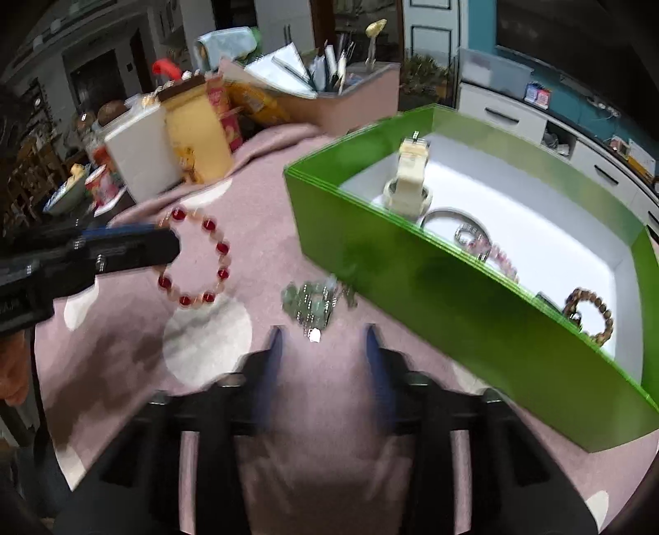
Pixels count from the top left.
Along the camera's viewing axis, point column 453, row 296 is 0.10 meters out.
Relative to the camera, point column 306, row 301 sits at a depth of 0.16 meters.
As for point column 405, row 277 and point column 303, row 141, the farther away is point column 303, row 141.
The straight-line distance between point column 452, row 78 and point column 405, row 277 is 1.90 meters.
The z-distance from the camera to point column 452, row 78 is 1.21 meters.
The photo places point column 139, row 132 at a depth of 0.22 meters.
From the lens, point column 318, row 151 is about 0.14 meters away.
